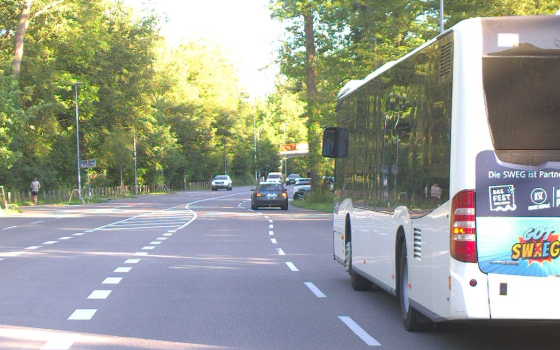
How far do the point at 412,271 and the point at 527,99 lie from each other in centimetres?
413

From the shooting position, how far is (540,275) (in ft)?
38.2

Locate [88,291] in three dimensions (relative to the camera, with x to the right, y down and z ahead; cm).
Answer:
(-259, 157, 2052)

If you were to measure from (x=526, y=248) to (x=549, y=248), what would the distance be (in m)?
0.17

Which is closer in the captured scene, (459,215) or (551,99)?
(551,99)

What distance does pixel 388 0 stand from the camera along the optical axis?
77.3 metres

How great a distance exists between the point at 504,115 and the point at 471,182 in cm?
68

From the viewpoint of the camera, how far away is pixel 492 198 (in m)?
11.6

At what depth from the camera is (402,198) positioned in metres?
16.8

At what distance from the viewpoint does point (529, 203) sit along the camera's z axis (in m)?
11.6

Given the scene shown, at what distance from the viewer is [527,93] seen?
38.1 feet

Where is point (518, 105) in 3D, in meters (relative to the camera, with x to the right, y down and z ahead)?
(1.81, -0.53, 11.65)

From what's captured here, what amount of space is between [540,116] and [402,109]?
17.1 feet

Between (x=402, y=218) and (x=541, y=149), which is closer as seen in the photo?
(x=541, y=149)

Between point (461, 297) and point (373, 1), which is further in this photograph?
point (373, 1)

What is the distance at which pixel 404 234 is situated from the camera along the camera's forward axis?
641 inches

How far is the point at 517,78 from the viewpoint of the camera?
461 inches

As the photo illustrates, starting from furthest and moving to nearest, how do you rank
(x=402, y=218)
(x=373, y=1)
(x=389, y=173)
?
(x=373, y=1) → (x=389, y=173) → (x=402, y=218)

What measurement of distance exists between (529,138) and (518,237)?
752 millimetres

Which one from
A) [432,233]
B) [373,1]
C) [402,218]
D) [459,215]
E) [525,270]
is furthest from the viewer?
[373,1]

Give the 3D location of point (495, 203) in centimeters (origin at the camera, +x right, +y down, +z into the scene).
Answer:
(165, 22, 1171)

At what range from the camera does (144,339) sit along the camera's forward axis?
1465 centimetres

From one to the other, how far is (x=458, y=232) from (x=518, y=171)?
4.03 feet
